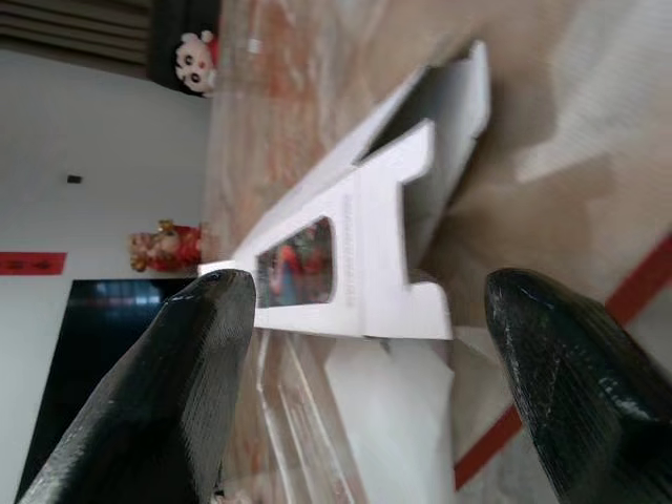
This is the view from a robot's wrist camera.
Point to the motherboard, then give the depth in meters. The camera can't see the motherboard from here.
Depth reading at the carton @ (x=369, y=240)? ~0.133 metres.
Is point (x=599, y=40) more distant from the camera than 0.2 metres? Nope.
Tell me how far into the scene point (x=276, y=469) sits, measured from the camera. ~0.350 metres.
